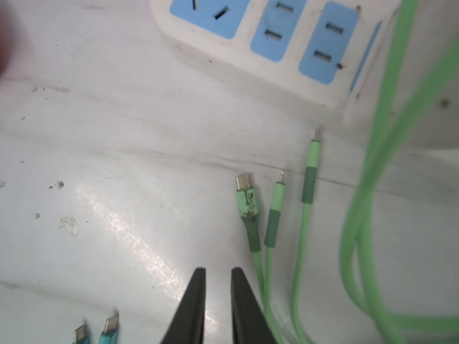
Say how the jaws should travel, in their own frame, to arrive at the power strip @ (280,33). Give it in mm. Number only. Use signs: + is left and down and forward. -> [-28, -92, 51]
